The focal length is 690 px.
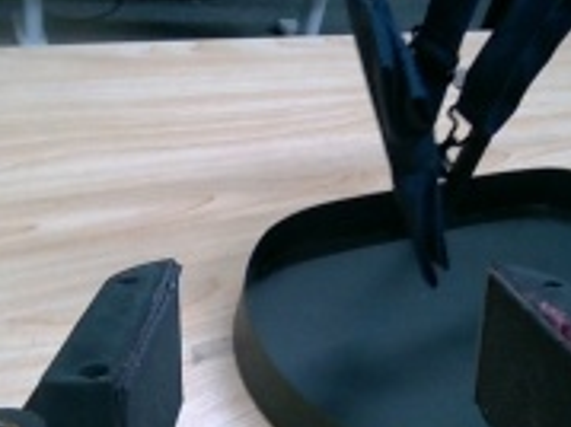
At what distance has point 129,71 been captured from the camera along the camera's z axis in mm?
474

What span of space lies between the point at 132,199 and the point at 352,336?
5.51 inches

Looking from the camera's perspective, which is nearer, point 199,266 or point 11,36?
point 199,266

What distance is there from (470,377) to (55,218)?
0.719 feet

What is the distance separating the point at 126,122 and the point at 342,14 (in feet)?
6.574

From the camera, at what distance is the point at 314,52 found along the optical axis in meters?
0.559

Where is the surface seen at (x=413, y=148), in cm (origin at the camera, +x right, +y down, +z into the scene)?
(4.4, -2.2, 24.8)

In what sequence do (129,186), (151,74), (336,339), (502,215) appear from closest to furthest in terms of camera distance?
(336,339) < (129,186) < (502,215) < (151,74)

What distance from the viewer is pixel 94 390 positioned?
70 millimetres

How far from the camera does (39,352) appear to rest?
0.936 feet

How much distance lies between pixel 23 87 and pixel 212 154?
125 millimetres

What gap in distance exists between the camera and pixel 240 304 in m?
0.305

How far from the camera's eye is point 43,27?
1.769 meters

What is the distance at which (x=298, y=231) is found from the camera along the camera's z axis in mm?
353

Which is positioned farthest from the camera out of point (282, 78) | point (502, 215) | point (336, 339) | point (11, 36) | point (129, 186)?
point (11, 36)

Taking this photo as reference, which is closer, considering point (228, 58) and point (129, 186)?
point (129, 186)

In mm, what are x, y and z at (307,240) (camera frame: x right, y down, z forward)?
(11, 15, 364)

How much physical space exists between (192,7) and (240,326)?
187.6 centimetres

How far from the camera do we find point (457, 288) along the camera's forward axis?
1.226 feet

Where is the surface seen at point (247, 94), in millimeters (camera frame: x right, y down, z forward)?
(-27, -81, 485)

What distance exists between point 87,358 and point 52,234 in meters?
0.283

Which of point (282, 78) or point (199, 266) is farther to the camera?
point (282, 78)

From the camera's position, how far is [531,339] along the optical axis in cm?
8.7
